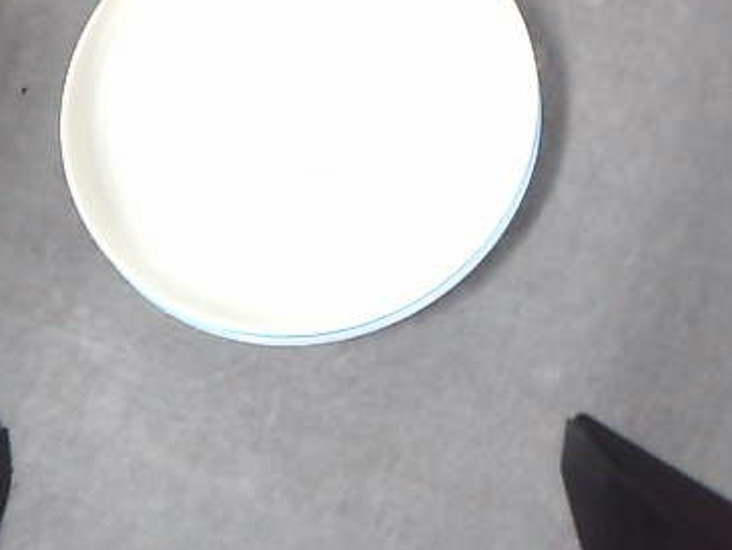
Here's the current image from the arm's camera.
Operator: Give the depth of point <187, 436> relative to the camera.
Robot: Approx. 0.37 metres
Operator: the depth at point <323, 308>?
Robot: Approx. 0.37 metres
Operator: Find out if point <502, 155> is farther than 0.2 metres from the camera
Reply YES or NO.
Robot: YES
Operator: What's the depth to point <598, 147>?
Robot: Approx. 0.39 metres
